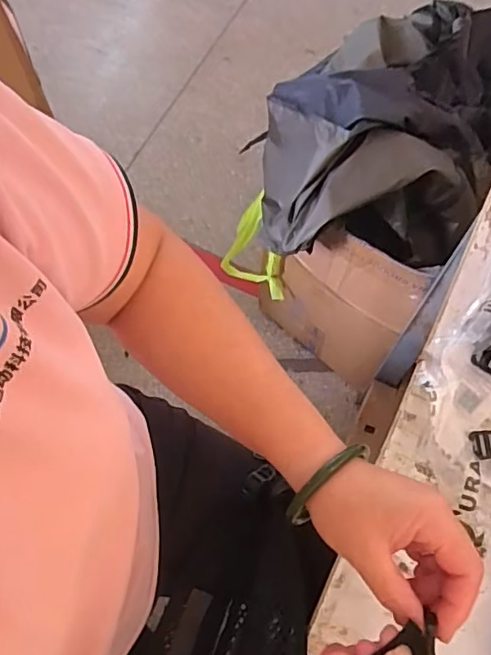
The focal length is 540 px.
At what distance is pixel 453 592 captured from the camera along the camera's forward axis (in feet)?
0.959

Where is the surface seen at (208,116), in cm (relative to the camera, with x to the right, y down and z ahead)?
(-10.5, -57.7, 162.8)

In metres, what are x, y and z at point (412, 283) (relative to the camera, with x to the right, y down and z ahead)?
(0.261, -0.058, 0.860)

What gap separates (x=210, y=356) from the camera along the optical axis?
358 mm

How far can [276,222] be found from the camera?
90.9cm

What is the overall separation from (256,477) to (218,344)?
0.630ft

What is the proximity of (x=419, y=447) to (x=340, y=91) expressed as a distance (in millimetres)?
576

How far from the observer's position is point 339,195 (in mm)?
801

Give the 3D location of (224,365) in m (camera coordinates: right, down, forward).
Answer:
(-0.014, 0.029, 0.357)

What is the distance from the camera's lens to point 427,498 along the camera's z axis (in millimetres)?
307

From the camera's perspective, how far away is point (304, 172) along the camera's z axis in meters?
0.847

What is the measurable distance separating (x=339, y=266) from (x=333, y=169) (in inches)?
7.24

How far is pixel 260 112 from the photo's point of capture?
5.254 ft

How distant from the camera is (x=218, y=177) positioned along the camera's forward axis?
153.2 cm

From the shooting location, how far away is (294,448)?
1.125ft
